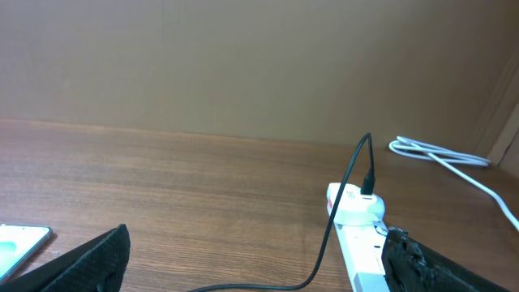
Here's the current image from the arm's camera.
* **the phone horizontal side vs hand:** Left
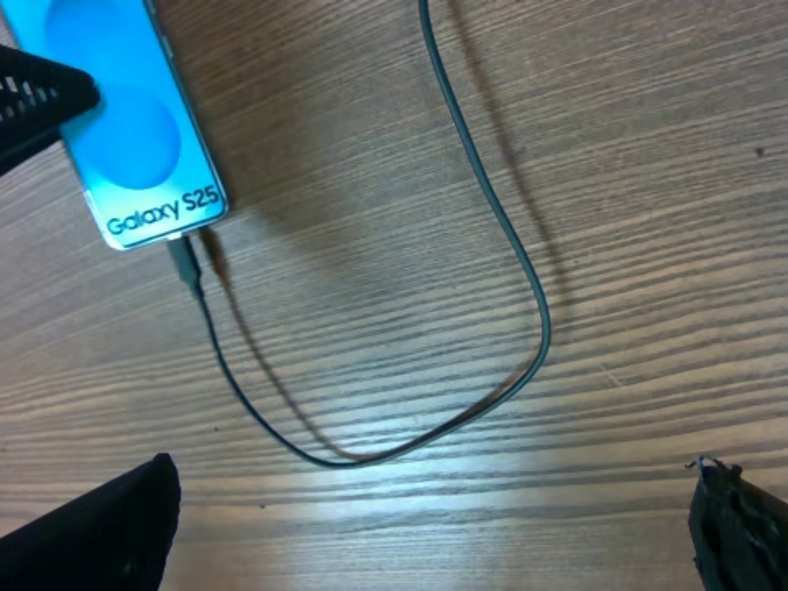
* **the phone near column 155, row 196 horizontal side vs hand:** Left
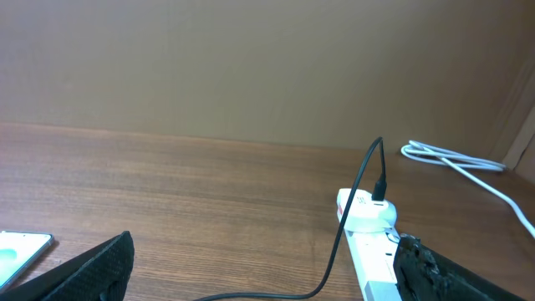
* **the phone horizontal side vs hand:** Left
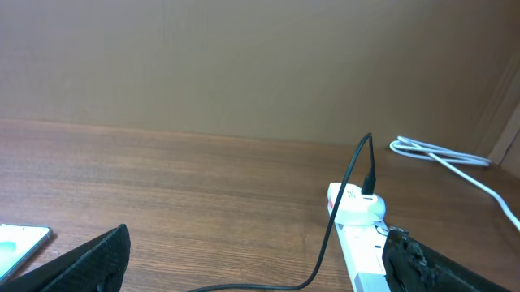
* **the phone horizontal side vs hand:** Left
